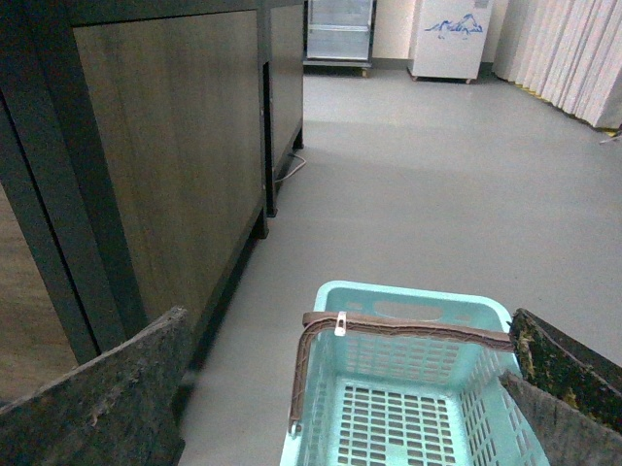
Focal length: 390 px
Input: Work out how far the surface at (115, 294) is from the camera's viewpoint. (Unit: metres) Just the number.
Output: 0.385
Input: Work out how far the surface at (345, 275) is from the camera's viewpoint. (Unit: metres) Just the number.
Output: 0.941
Input: Work out how far the surface at (405, 441) is from the camera's viewpoint. (Unit: metres) Just the number.
Output: 0.598
Input: Work out how far the surface at (129, 367) is from the camera's viewpoint. (Unit: metres) Just the number.
Output: 0.078
Input: Work out how far the surface at (109, 113) is from the camera's viewpoint. (Unit: metres) Just the number.
Output: 0.352
